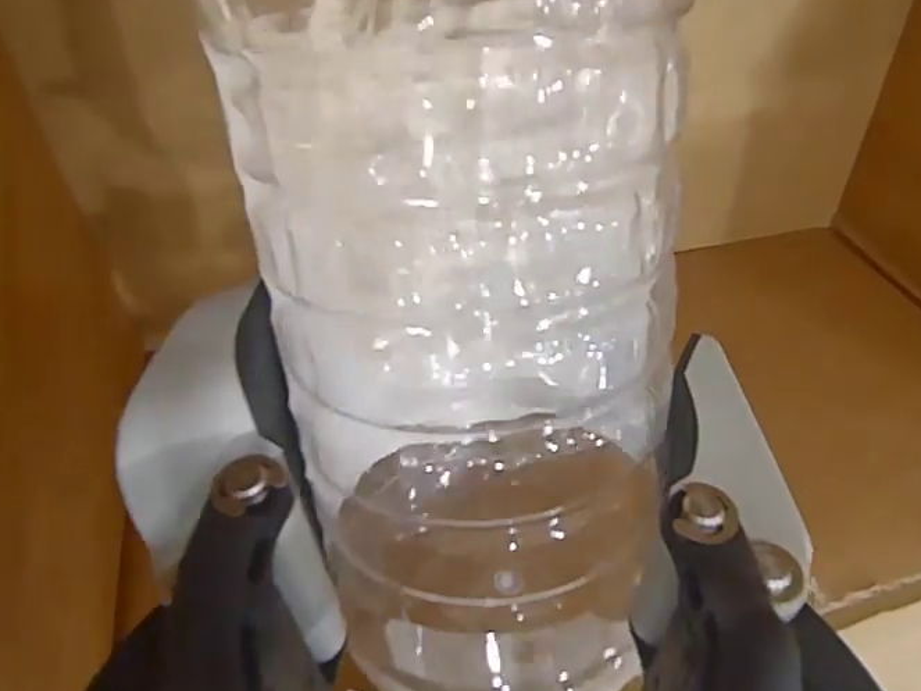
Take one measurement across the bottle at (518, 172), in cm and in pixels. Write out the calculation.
Real span: about 6.1 cm
Opposite edges: (232, 149), (675, 185)
Span in the image = sqrt((675 - 232)^2 + (185 - 149)^2) = 444 px
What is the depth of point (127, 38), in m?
0.172
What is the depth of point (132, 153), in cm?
19.3
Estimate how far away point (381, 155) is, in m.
0.079
